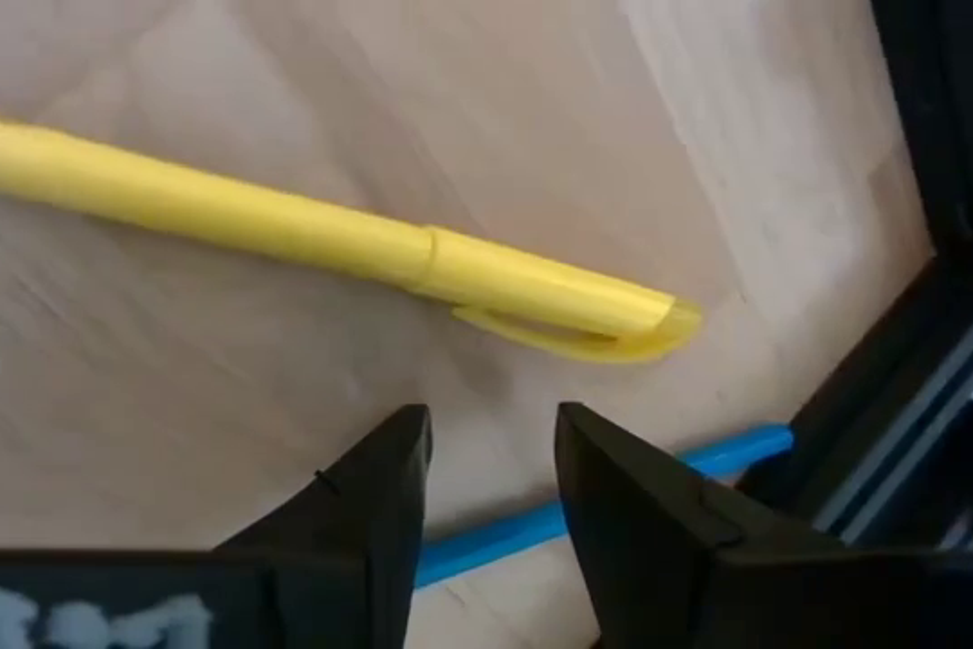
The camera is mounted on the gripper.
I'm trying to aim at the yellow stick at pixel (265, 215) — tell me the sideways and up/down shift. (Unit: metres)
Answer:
0.03 to the left / 0.04 up
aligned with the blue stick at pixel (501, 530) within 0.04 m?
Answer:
Yes.
